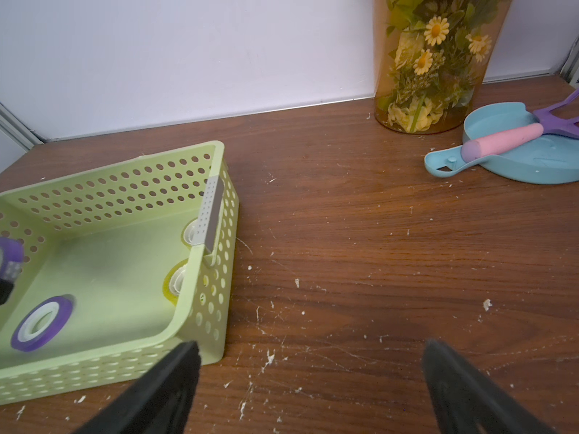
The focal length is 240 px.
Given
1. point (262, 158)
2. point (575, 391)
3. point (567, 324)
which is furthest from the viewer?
point (262, 158)

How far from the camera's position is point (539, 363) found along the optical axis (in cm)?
16.4

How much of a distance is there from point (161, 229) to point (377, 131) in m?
0.354

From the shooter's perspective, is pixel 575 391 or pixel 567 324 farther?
pixel 567 324

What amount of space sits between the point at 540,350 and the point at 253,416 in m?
0.220

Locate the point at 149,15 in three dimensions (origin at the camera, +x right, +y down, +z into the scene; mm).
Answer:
(-238, -322, 431)

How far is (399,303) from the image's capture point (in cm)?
21.3

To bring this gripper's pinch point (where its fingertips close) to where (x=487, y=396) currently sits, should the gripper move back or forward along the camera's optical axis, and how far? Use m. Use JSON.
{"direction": "back", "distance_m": 0.031}

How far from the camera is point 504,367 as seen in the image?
16.8 centimetres

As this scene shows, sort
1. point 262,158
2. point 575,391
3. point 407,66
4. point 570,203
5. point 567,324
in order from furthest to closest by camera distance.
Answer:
point 262,158, point 407,66, point 570,203, point 567,324, point 575,391

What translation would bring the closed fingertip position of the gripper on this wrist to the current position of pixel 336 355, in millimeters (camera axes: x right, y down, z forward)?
(29, 56, 106)

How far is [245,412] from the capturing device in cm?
19.0

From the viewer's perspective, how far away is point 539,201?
0.246 metres

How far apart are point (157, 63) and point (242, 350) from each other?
514mm

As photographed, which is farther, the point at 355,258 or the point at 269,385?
the point at 355,258

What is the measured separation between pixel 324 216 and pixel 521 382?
0.211 metres

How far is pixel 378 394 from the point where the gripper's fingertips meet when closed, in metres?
0.123

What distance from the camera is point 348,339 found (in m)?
0.205

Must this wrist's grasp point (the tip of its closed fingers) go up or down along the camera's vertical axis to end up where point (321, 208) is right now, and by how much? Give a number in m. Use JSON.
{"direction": "up", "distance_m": 0.061}

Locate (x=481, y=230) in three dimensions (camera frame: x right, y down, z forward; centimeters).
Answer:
(19.8, 1.3, 24.0)

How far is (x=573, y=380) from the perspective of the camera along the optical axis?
0.155 meters

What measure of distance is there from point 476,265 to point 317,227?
16.0cm

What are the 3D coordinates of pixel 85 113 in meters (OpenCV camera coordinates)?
(-0.468, -0.222, 0.587)

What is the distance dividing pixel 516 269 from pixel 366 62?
0.376 meters

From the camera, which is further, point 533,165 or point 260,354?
point 533,165

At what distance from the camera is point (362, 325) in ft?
0.686

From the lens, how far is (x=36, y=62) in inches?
20.42
